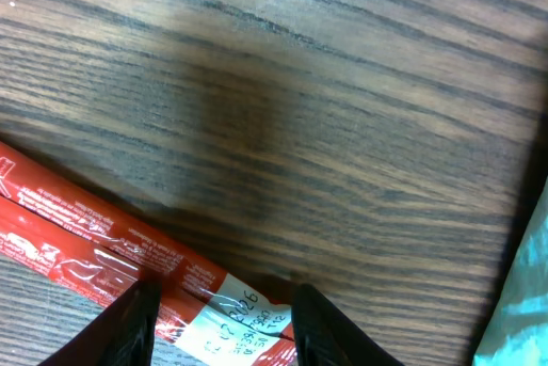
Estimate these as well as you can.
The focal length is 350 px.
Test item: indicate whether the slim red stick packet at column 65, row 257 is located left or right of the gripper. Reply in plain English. To grasp the slim red stick packet at column 65, row 257, the jaws have to slide left.
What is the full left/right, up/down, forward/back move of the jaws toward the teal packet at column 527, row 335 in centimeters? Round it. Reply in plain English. Measured from the fingertips in the gripper frame, the teal packet at column 527, row 335 lies 8 centimeters right, 0 centimeters down and 1 centimeter back.
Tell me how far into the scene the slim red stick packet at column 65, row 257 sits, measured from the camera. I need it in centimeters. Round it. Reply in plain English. The image puts the slim red stick packet at column 65, row 257 at a depth of 9 centimeters.
